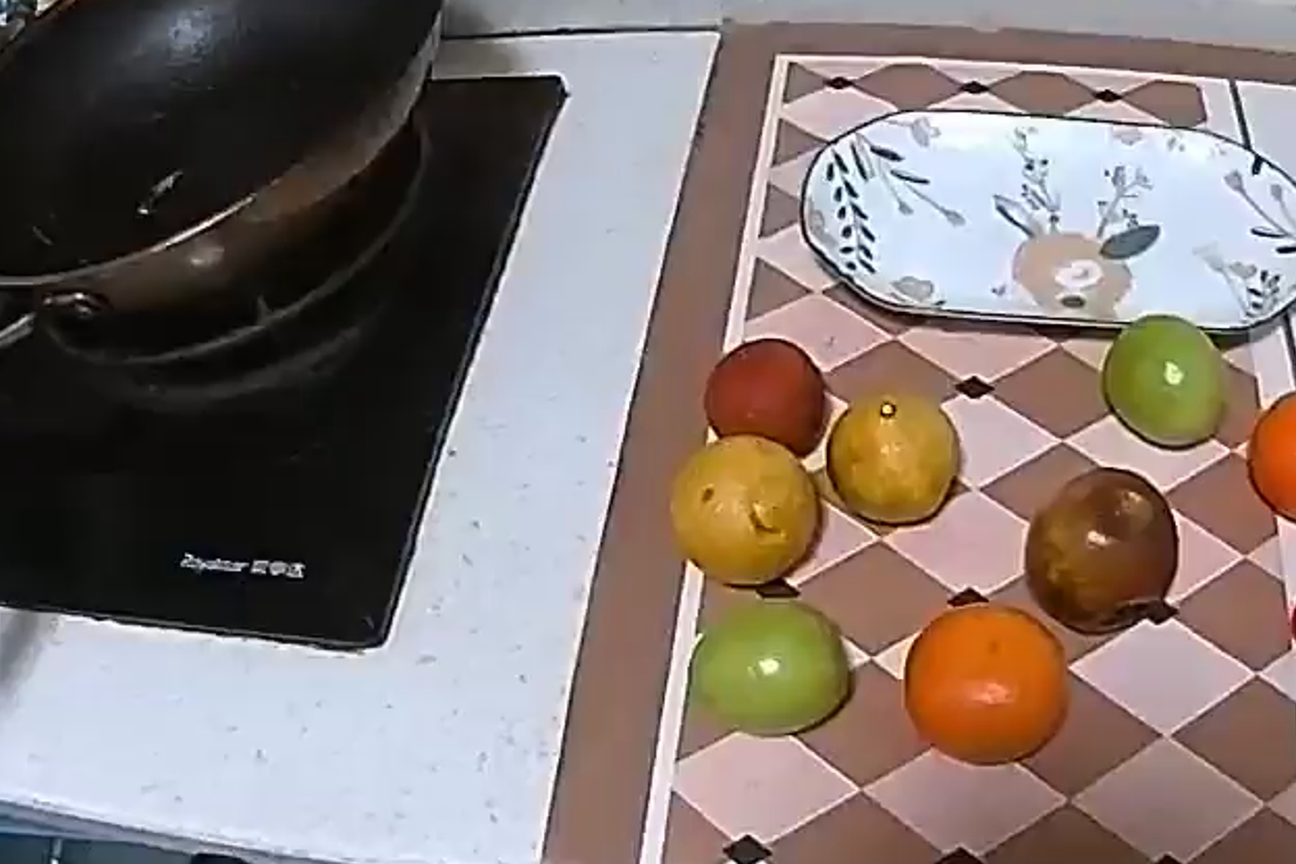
### Between the patterned oval plate at <929, 208> and the yellow fruit at <746, 509>, which is tinier in actual size?
a) the yellow fruit b) the patterned oval plate
a

### where is the patterned oval plate at <929, 208> relative to the yellow fruit at <746, 509> in camera left/right, up/down, forward/back terms?
a) 93mm to the left, 163mm up and 159mm forward b) 93mm to the left, 163mm down and 159mm forward c) 93mm to the right, 163mm up and 159mm forward d) 93mm to the right, 163mm down and 159mm forward
c

### which direction does the black wok have to move sideways to be centered in the pic?
a) left b) right
b

### Select up or down. In the frame, which way is the yellow fruit at <746, 509> from the black wok?
a) down b) up
a

